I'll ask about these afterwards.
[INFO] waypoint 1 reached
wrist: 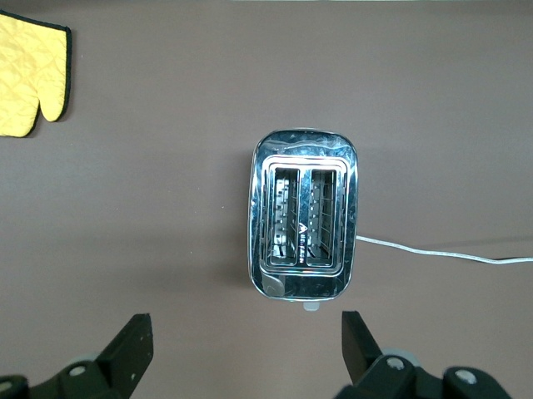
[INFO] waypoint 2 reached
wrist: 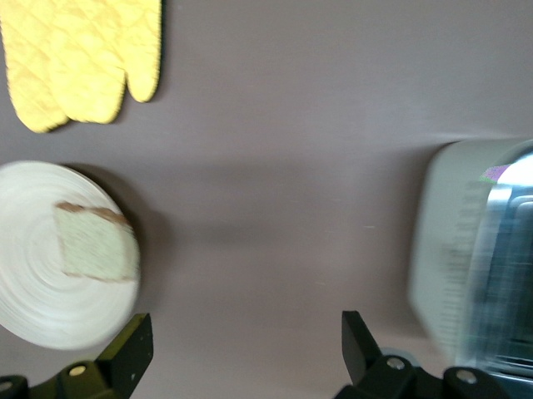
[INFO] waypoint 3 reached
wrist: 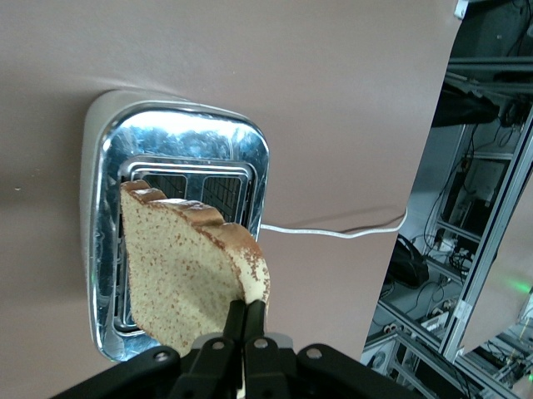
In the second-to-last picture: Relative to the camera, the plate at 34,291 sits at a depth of 533 millimeters.
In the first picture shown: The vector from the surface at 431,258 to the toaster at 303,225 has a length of 339 millimeters.
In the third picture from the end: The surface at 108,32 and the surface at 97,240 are 407 millimeters apart.
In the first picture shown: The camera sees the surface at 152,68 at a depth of 624 millimeters.
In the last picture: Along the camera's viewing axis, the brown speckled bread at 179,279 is 183 millimeters out.
